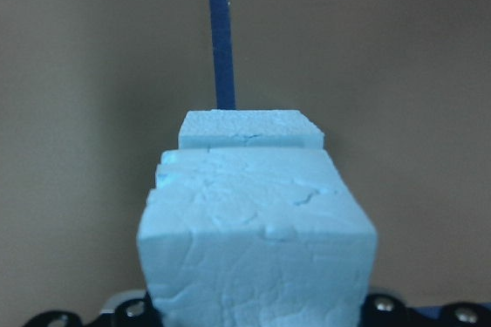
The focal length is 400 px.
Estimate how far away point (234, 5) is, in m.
0.21
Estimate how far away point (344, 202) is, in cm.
11.6
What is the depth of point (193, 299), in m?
0.11
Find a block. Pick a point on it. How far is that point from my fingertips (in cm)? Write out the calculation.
Where the fingertips would meet: at (245, 266), depth ≈ 16.0 cm
Block: at (216, 127), depth ≈ 17.9 cm
Forward = object depth - fingertip depth = 17.9 - 16.0 = 1.9 cm
Right of the fingertips ≈ -1.1 cm
Down from the fingertips ≈ -5.5 cm
Distance = √(forward² + right² + down²) = √(1.9² + (-1.1)² + (-5.5)²) = 5.9 cm
